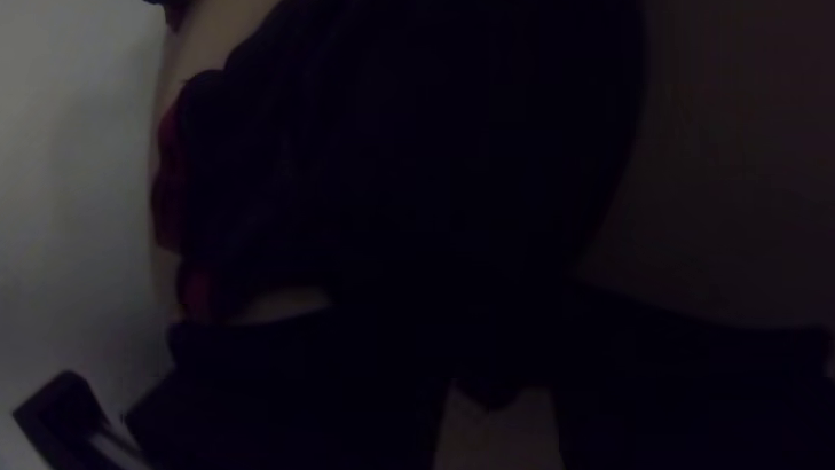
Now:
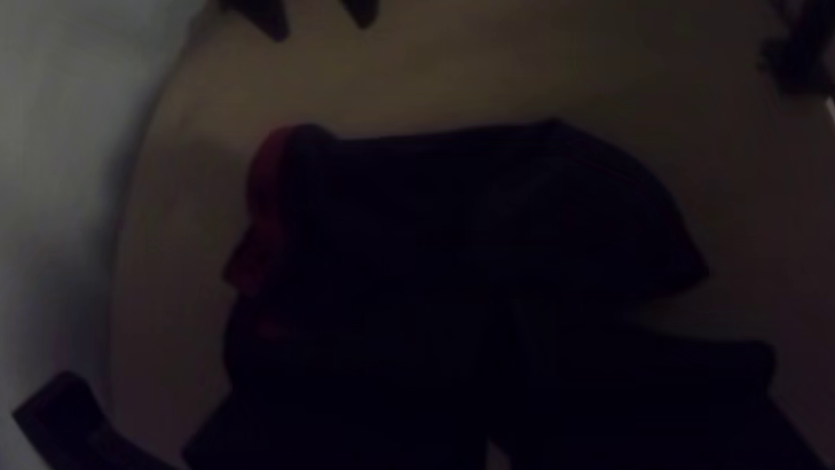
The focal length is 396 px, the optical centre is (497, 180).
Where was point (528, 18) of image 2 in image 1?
out of view
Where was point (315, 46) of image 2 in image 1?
[244, 5]
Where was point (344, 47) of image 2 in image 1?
out of view
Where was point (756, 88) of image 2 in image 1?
out of view
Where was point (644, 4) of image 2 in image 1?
out of view
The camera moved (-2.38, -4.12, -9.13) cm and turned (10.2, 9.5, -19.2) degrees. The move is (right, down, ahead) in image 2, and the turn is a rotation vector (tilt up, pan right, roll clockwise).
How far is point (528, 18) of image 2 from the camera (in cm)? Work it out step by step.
Match in image 1: out of view, so can't triangulate
Estimated depth ≈ 29.2 cm
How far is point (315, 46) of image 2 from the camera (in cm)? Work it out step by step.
Match in image 1: (244, 5)
Lens distortion: too large to triangulate
Estimated depth ≈ 34.8 cm
